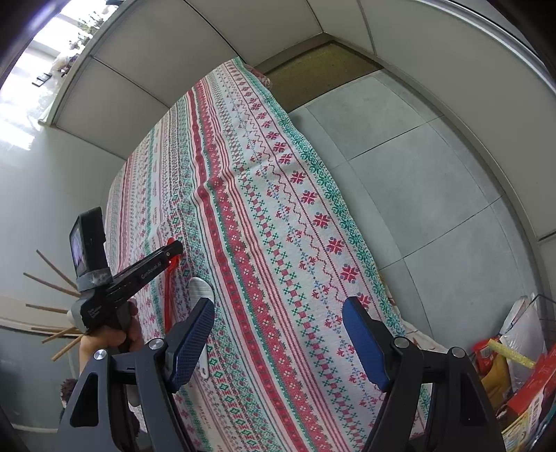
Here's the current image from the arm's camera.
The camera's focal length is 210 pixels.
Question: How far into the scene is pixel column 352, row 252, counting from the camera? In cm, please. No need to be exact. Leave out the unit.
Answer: 19

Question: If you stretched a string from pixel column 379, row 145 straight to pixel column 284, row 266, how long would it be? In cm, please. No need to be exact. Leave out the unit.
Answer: 50

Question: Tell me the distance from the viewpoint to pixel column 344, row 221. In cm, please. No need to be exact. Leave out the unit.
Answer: 21

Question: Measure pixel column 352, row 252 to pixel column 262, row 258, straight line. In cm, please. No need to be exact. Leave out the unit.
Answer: 9

